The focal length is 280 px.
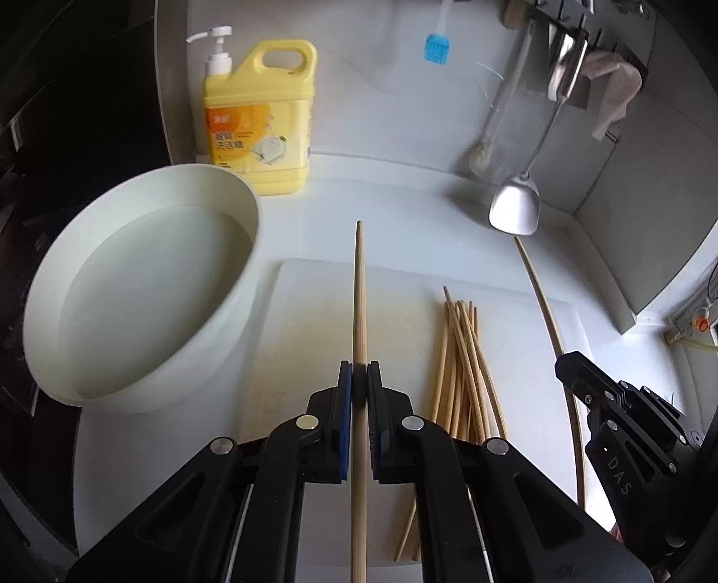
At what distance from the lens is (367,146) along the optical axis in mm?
376

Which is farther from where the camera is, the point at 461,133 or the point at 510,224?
the point at 510,224

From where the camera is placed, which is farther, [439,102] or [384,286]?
[439,102]

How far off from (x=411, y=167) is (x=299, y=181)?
0.177 meters

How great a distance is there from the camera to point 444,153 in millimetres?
380

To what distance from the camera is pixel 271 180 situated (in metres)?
0.331

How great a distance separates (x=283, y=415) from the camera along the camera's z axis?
187 mm

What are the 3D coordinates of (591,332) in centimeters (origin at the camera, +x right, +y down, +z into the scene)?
(34.7, 4.9, 30.0)

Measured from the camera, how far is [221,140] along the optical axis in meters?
0.270

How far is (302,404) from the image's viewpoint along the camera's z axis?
19.5cm

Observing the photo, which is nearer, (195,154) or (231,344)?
(231,344)

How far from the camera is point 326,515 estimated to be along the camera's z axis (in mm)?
147

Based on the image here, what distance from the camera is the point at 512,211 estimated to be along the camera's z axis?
0.363 m

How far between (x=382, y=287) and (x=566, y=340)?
24.3 cm

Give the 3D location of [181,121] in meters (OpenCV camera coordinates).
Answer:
(-0.264, -0.265, 0.279)

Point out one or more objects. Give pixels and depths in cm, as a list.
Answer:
- cutting board (314, 314): 24.3 cm

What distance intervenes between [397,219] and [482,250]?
127 millimetres

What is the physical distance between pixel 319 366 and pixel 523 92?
0.464 metres
